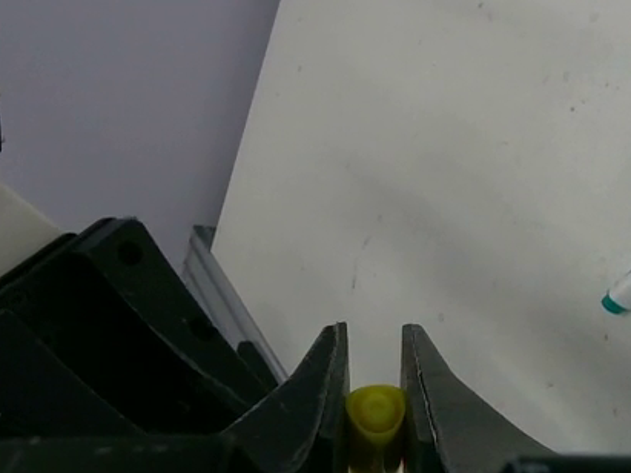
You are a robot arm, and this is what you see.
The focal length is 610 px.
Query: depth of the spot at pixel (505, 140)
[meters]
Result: Approximately 0.329 meters.
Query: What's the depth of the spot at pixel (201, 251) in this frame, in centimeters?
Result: Approximately 70.6 centimeters.
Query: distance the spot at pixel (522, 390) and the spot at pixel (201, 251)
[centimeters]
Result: Approximately 46.9 centimeters.
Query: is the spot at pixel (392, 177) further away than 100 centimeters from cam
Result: Nope.
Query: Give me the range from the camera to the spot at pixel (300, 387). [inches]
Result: Approximately 4.0 inches.
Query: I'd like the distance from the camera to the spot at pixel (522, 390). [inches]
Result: Approximately 12.0 inches.
